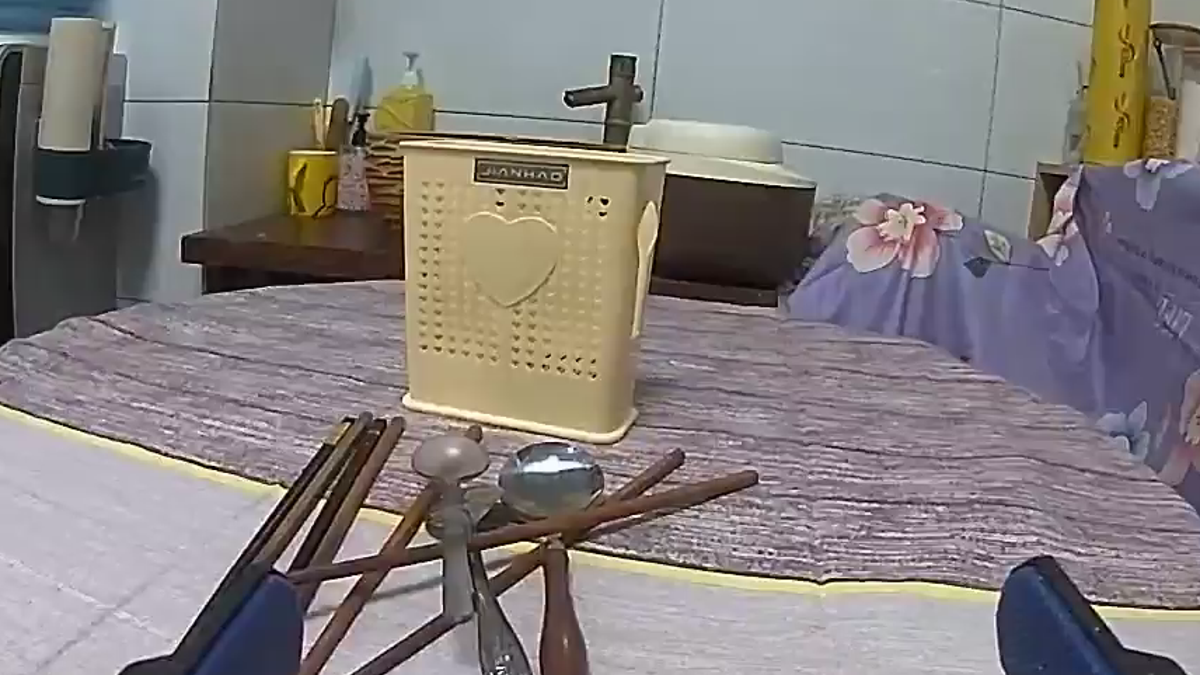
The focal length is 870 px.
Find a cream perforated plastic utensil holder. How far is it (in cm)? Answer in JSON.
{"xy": [525, 242], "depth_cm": 45.3}
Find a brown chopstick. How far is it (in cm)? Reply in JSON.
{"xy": [517, 570], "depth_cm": 31.9}
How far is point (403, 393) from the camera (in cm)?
51.6
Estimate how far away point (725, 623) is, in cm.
30.0
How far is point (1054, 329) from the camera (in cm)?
100.1
